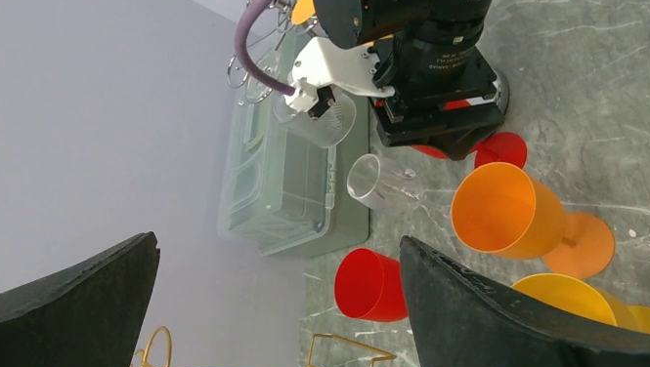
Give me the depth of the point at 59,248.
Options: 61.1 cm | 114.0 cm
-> 61.1 cm
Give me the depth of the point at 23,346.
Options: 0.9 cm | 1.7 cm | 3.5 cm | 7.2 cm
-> 7.2 cm
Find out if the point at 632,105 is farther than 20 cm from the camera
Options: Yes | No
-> Yes
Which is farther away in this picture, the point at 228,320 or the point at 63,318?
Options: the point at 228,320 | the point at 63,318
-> the point at 228,320
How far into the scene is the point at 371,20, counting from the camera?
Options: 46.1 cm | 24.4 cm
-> 24.4 cm
